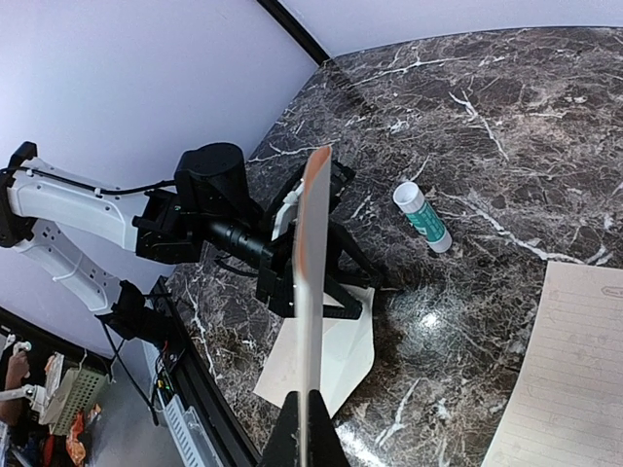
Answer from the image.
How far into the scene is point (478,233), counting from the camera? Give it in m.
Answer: 0.296
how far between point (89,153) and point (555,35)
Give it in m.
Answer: 0.885
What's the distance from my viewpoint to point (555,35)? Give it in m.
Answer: 0.326
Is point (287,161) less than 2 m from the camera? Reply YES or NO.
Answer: YES
